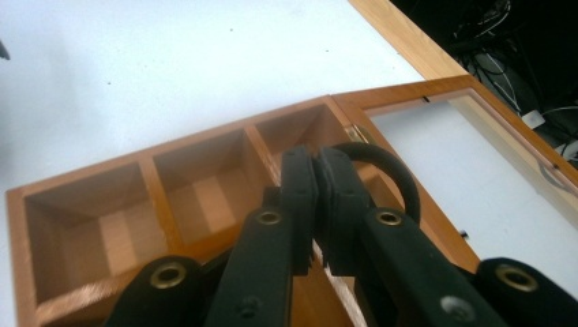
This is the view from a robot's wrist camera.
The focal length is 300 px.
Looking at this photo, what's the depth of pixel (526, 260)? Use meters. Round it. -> 0.23 meters
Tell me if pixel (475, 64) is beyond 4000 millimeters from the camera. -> no
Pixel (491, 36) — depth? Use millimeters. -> 1504 millimeters
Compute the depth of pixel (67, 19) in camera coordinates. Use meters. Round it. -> 0.28 meters
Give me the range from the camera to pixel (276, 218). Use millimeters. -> 75 millimeters
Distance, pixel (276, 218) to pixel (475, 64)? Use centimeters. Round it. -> 187 centimeters
